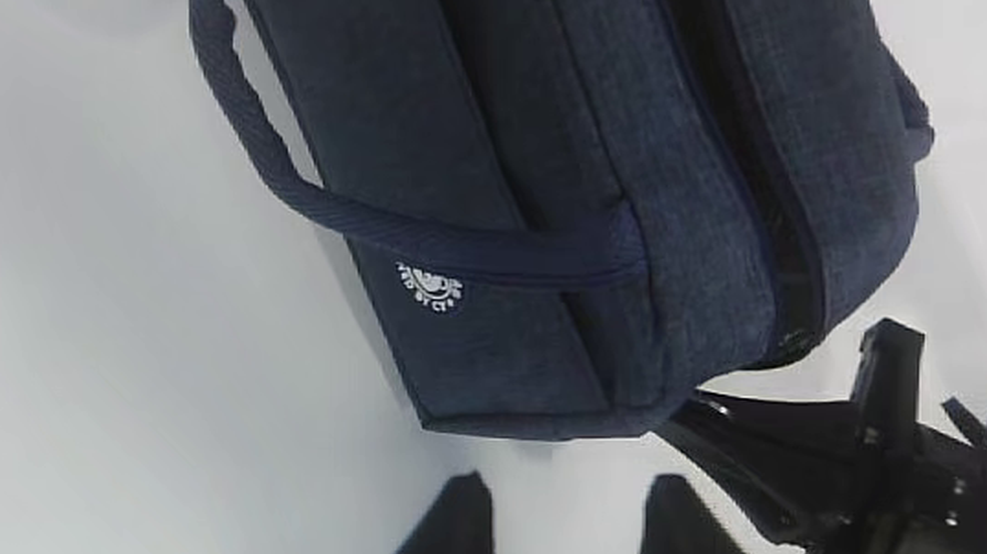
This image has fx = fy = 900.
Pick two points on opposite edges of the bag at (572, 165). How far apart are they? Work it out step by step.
True size ≈ 20.9 cm
Edges: (255, 165), (912, 165)
Size in pixels = 912 - 255 = 657 px
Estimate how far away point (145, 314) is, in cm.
34.1
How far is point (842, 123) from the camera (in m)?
0.284
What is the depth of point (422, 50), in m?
0.251
